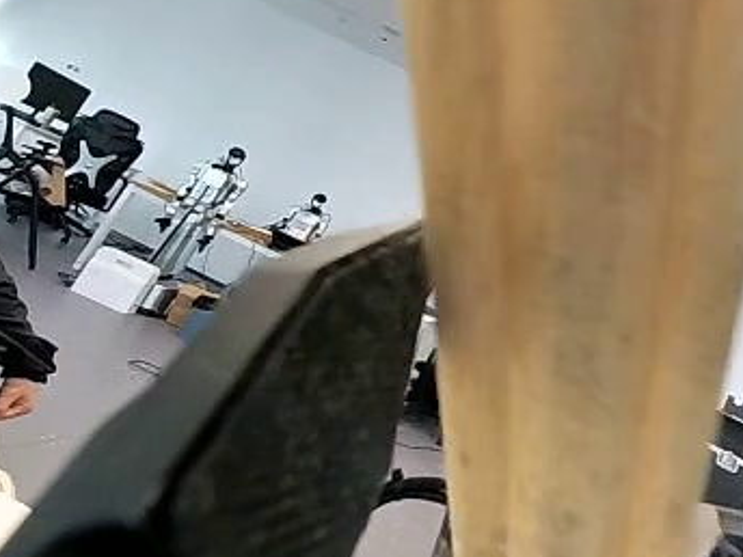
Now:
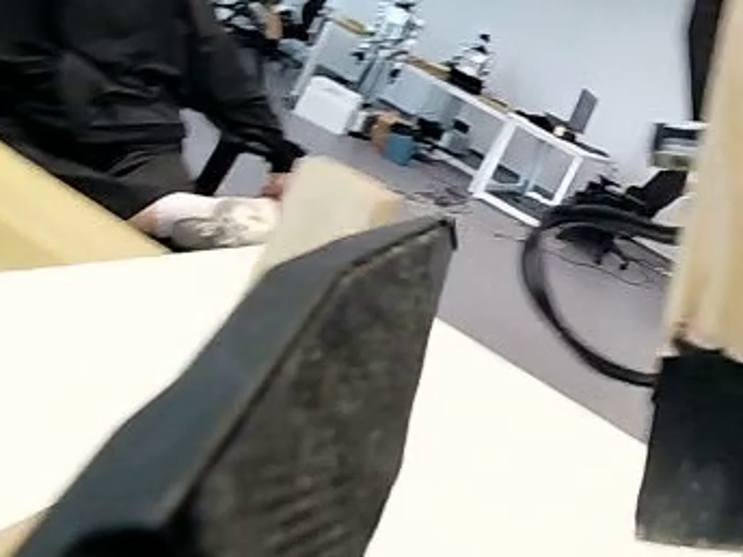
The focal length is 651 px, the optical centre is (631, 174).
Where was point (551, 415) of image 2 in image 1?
out of view
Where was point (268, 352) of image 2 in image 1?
on the gripper
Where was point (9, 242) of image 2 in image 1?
out of view
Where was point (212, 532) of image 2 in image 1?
on the gripper
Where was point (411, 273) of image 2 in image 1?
on the gripper
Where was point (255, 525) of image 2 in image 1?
on the gripper
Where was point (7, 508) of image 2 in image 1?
out of view
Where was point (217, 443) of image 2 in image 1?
on the gripper
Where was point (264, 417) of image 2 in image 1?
on the gripper
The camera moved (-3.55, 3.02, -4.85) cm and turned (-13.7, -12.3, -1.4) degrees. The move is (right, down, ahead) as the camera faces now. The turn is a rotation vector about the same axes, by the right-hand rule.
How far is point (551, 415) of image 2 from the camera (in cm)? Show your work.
Match in image 1: out of view, so can't triangulate
Depth ~ 69.1 cm
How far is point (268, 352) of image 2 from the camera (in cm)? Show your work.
Match in image 1: it moves with the camera, so can't triangulate
Depth ~ 6.0 cm
